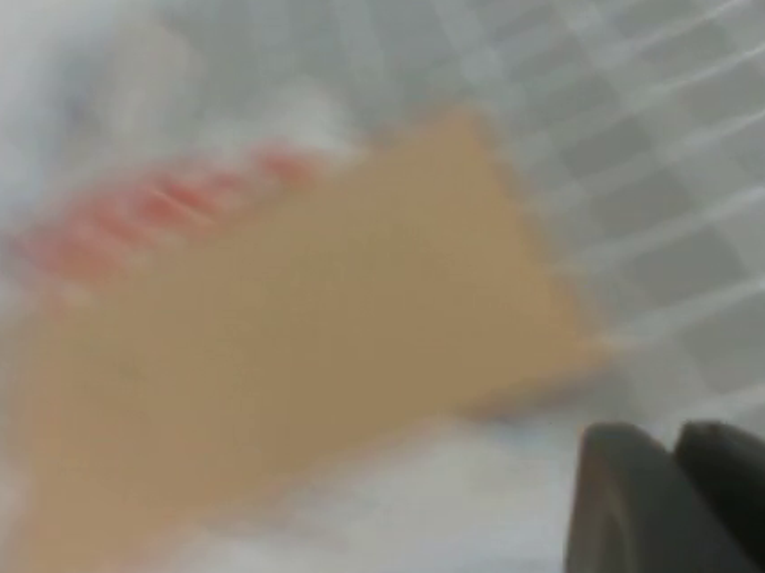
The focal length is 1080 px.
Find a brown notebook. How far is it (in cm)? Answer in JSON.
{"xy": [298, 317], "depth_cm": 34.5}
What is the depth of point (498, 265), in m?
0.31
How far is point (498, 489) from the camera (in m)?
0.28
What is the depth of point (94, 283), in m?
0.43
